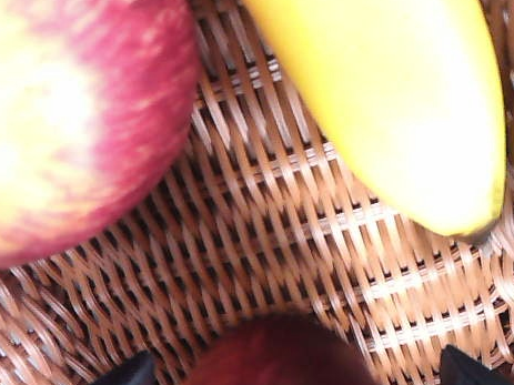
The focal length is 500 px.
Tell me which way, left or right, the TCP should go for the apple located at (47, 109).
Left.
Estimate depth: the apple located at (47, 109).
8.2 centimeters.
